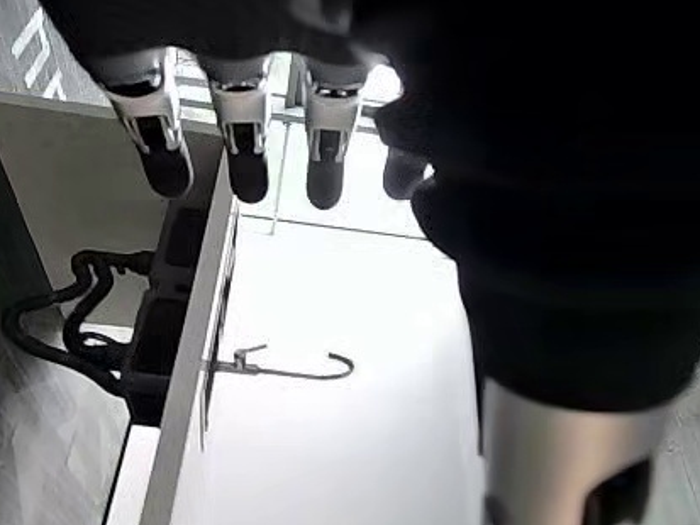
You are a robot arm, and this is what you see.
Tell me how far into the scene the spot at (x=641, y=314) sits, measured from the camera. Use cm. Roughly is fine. ~7 centimeters
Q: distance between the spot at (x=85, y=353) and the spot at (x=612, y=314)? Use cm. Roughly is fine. ~132 centimeters
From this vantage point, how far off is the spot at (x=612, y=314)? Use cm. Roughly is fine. ~7 centimeters
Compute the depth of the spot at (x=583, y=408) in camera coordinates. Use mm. ~89 millimeters
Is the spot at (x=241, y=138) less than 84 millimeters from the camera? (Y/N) N
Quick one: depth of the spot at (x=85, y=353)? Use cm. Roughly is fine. ~120 centimeters
